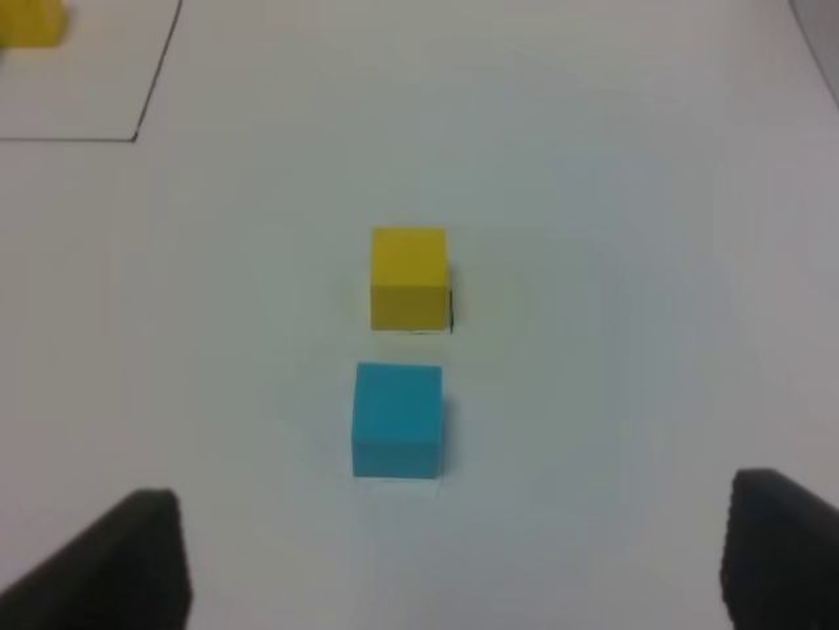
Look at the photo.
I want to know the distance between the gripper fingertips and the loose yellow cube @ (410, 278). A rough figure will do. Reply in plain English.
Straight-line range from the fingertips to the loose yellow cube @ (410, 278): 9 in.
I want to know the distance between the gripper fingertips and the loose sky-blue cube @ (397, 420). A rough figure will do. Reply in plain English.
Straight-line range from the fingertips to the loose sky-blue cube @ (397, 420): 7 in.
